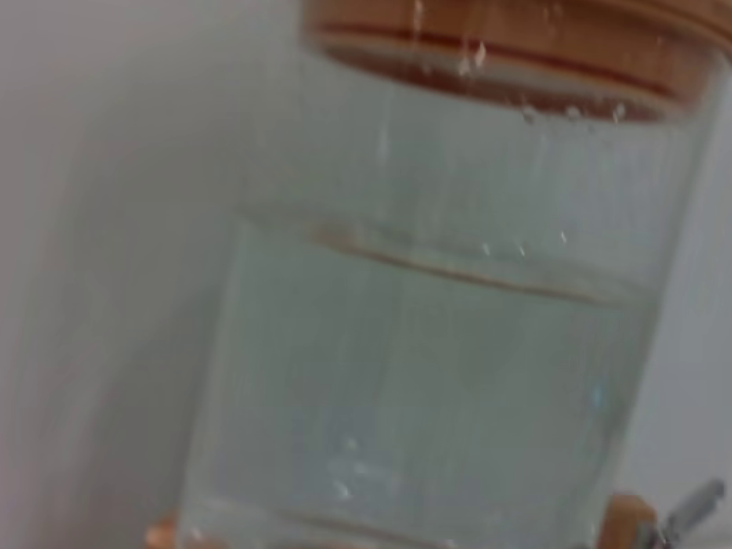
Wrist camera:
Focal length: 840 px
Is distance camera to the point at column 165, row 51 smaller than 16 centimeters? no
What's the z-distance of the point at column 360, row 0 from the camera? 23.3 centimeters or so.
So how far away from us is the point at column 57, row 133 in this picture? About 35.0 centimeters from the camera.
